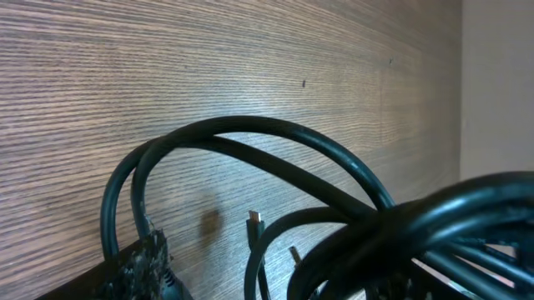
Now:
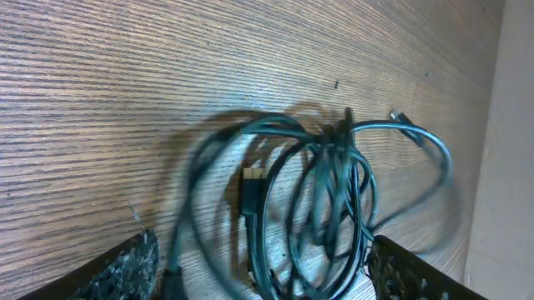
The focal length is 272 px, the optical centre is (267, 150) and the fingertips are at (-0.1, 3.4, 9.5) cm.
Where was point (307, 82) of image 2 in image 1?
[276, 85]
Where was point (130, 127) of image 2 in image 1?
[131, 143]
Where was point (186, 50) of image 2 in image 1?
[168, 75]
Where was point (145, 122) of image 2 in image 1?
[142, 139]
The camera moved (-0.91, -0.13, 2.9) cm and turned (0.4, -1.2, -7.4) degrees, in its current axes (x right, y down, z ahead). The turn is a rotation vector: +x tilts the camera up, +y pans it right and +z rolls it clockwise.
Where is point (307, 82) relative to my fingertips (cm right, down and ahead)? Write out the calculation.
In image 1: (276, 85)
Lens distortion: small
Corrected for the turn = (276, 85) rotated by (-0.4, 1.2, 7.4) degrees = (290, 89)
Parallax in x = 290 − 307 = -17 px
Pixels from centre = 290 − 267 = 23 px
Depth = (focal length × move right − pixels from centre × move ahead) / parallax = (272 × (-0.91) − 23 × 2.9) / (-17) = (-247.52 − 66.7) / (-17) = -314.22 / (-17) = 18.5 cm
Right of the camera = (x − centre x) × depth / focal length = (307 − 267) × 18.5 / 272 = 2.7 cm
Down from the camera = (y − centre y) × depth / focal length = (82 − 150) × 18.5 / 272 = -4.6 cm
From the fingertips = (right, down, depth) − fingertips = (2.7, -4.6, 18.5) − (-0.1, 3.4, 9.5) = (2.8, -8.0, 9.0) cm
Would closing now pinch that exact spot? no
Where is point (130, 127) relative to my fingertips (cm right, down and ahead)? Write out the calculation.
In image 1: (131, 143)
Lens distortion: small
Corrected for the turn = (131, 143) rotated by (-0.4, 1.2, 7.4) degrees = (140, 128)
Parallax in x = 140 − 130 = 10 px
Pixels from centre = 140 − 267 = -127 px
Depth = (focal length × move right − pixels from centre × move ahead) / parallax = (272 × (-0.91) − (-127) × 2.9) / 10 = (-247.52 − (-368.3)) / 10 = 120.78 / 10 = 12.1 cm
Right of the camera = (x − centre x) × depth / focal length = (130 − 267) × 12.1 / 272 = -6.1 cm
Down from the camera = (y − centre y) × depth / focal length = (127 − 150) × 12.1 / 272 = -1.0 cm
From the fingertips = (right, down, depth) − fingertips = (-6.1, -1.0, 12.1) − (-0.1, 3.4, 9.5) = (-6.0, -4.4, 2.6) cm
Would closing now pinch that exact spot? no
